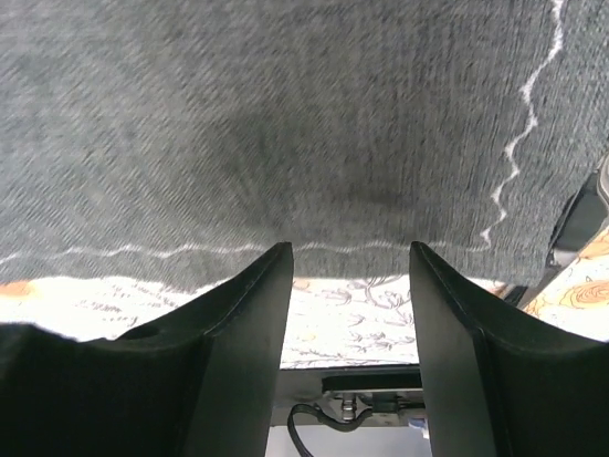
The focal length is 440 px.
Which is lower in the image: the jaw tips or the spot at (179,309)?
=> In the image, the spot at (179,309) appears lower than the jaw tips.
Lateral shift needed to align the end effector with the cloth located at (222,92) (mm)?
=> Best guess: 32 millimetres left.
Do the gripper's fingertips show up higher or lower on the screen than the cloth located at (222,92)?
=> The gripper's fingertips are lower in the photo.
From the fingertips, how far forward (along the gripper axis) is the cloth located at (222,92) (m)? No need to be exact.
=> That'd be 0.01 metres.
